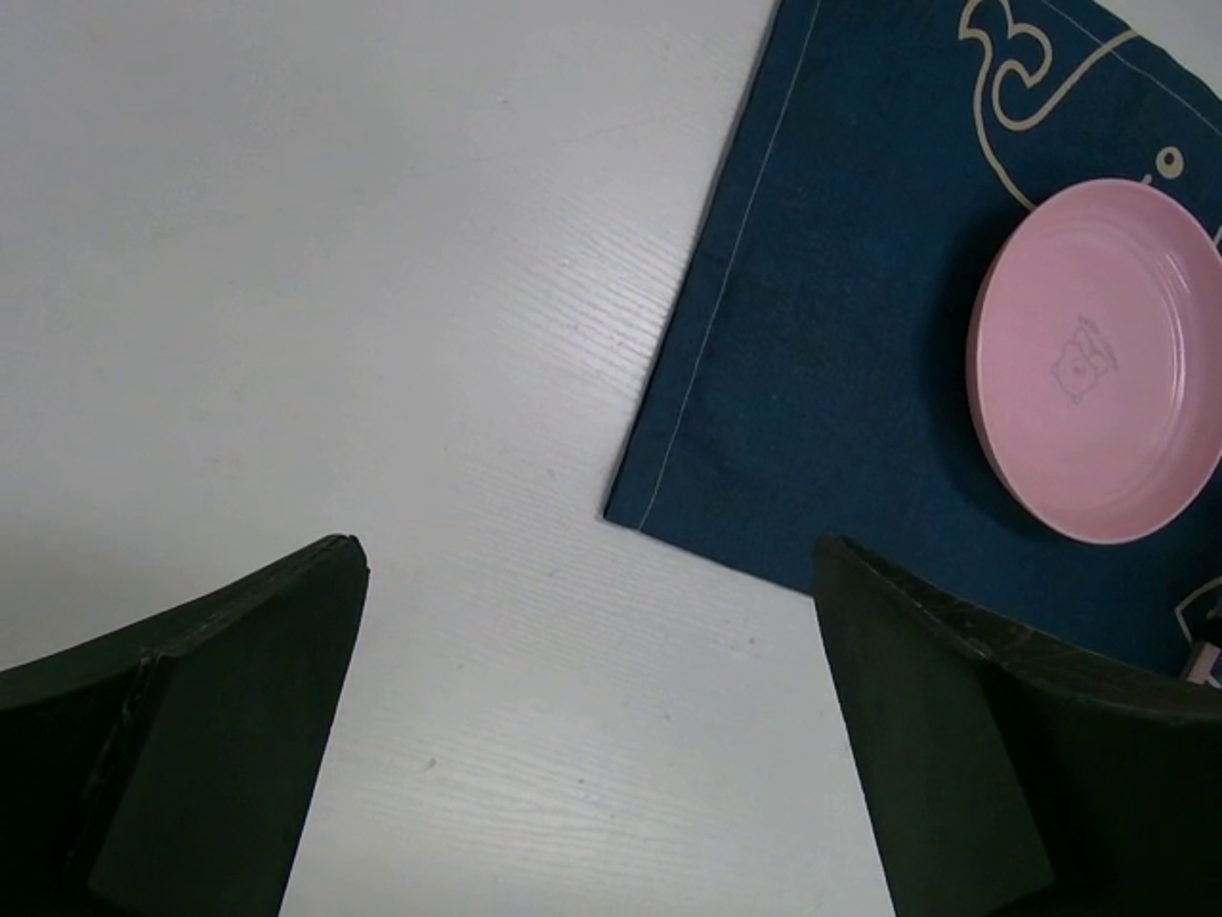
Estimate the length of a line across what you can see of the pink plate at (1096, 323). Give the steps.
Actual size ≈ 19.7 cm
Edge pixels: (1095, 182), (1095, 541)
Size in pixels = 541 - 182 = 359 px
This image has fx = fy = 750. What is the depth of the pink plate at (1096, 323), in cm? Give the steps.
Distance = focal length · actual size / size in pixels = 750 · 19.7 / 359 = 41.2 cm
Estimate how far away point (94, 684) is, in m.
0.074
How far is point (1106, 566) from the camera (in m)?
0.447
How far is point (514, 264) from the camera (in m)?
0.329
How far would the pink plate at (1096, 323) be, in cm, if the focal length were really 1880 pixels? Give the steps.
Distance = focal length · actual size / size in pixels = 1880 · 19.7 / 359 = 103.2 cm
